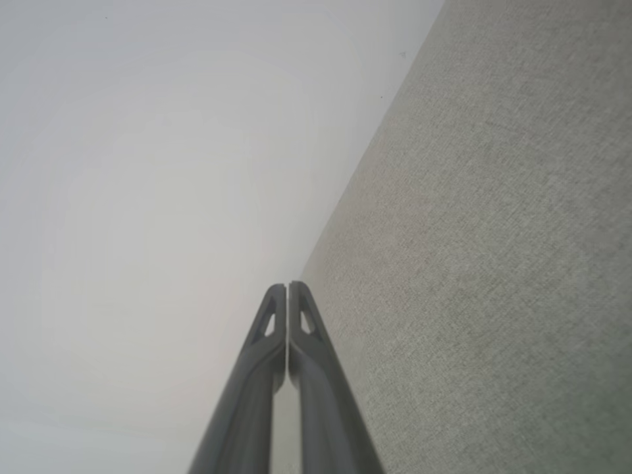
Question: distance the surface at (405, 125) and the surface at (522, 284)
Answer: About 20.2 centimetres

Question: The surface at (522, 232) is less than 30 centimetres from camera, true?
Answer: Yes

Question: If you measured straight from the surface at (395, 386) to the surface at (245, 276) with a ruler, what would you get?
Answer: About 49.7 centimetres

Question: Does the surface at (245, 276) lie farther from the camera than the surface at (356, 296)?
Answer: Yes

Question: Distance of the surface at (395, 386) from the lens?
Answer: About 21.5 centimetres

